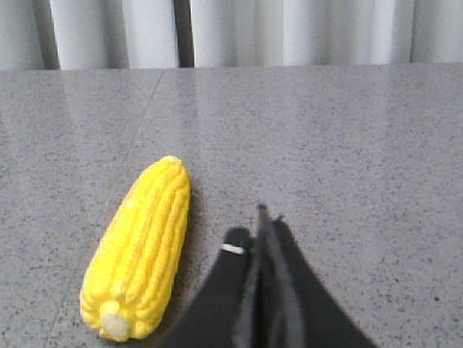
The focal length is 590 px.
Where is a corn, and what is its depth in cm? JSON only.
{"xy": [126, 289], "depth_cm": 32.6}
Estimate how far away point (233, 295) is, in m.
0.086
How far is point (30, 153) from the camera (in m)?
0.563
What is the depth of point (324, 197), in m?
0.481
